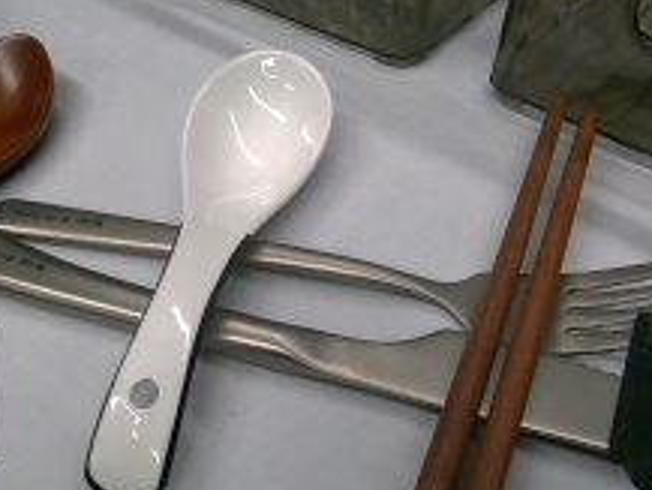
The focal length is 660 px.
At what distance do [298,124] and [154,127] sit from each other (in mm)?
54

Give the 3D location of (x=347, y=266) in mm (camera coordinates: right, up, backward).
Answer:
(5, -5, -164)

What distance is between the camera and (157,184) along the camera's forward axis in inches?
7.51

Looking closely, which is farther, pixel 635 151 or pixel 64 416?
pixel 635 151

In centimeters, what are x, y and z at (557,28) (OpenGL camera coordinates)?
(6.1, 5.8, -18.9)

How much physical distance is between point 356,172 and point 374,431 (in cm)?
8.2

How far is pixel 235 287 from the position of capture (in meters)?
0.164

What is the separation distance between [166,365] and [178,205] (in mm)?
65

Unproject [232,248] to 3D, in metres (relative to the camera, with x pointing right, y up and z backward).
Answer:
(-0.023, -0.001, -0.156)

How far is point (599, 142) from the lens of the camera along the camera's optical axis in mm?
201

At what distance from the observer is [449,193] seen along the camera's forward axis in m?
0.188

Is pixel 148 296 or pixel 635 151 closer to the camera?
pixel 148 296

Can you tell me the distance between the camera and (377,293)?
16.3cm

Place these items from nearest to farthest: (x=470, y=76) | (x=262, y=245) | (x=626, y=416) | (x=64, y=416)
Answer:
1. (x=626, y=416)
2. (x=64, y=416)
3. (x=262, y=245)
4. (x=470, y=76)

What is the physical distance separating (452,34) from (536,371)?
0.140m

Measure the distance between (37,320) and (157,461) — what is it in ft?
0.188

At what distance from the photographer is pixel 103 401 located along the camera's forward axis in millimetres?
128

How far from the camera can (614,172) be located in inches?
7.64

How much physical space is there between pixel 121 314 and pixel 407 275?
0.070 meters

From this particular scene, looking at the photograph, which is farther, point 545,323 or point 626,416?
point 545,323

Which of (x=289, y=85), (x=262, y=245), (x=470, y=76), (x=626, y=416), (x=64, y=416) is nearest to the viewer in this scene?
(x=626, y=416)

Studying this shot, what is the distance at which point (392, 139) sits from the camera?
204mm

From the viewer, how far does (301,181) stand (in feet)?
0.579
